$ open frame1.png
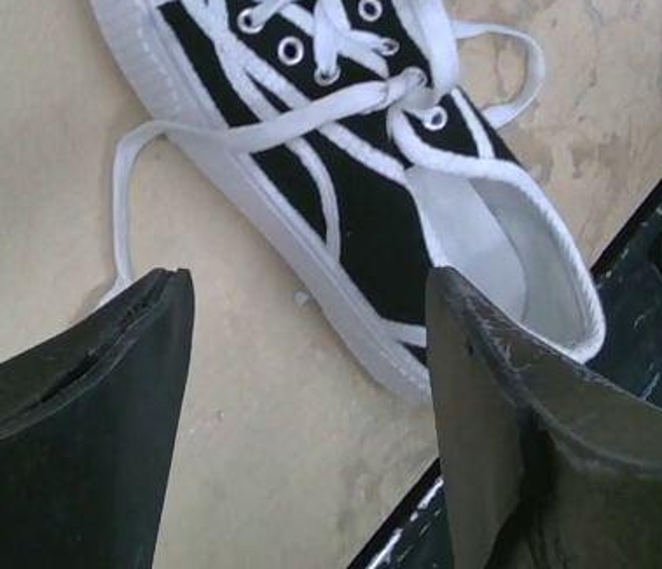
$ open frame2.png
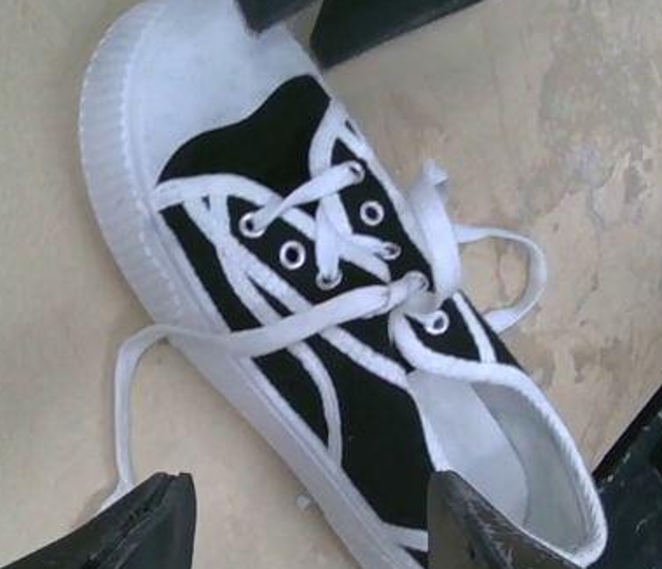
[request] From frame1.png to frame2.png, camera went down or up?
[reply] up
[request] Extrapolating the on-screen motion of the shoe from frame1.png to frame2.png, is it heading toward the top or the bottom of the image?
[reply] the bottom
